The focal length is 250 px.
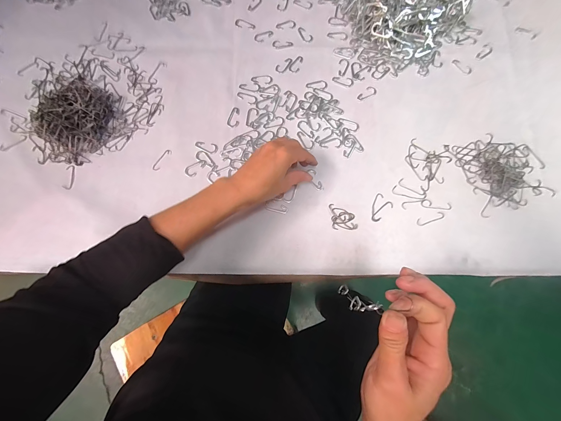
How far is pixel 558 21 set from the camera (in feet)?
1.489

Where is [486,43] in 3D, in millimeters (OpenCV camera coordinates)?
(367, -299, 448)

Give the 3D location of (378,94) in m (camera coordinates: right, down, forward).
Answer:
(0.167, -0.198, 0.429)

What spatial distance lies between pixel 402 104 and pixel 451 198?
0.175 meters

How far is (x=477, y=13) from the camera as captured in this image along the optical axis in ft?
1.507

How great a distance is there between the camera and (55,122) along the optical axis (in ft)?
1.230

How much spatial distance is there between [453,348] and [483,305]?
0.753 ft

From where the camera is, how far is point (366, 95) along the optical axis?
1.409ft

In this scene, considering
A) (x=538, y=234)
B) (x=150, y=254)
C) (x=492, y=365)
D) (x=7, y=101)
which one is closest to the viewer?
(x=150, y=254)

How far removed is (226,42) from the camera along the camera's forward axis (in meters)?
0.453

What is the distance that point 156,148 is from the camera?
1.329 feet

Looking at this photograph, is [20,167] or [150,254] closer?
[150,254]

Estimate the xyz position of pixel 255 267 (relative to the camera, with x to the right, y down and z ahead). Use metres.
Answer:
(-0.037, 0.083, 0.366)

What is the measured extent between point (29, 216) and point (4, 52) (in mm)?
323

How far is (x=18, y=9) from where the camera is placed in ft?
1.512

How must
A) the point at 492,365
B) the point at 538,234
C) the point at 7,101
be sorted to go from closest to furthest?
1. the point at 538,234
2. the point at 7,101
3. the point at 492,365

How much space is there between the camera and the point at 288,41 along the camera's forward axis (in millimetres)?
455

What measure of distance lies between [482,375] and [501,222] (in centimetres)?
103.2

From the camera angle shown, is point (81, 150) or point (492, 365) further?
point (492, 365)

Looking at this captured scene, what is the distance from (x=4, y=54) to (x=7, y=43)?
2.2 cm

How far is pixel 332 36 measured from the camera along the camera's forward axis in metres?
0.456

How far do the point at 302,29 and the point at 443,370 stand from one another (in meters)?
0.536
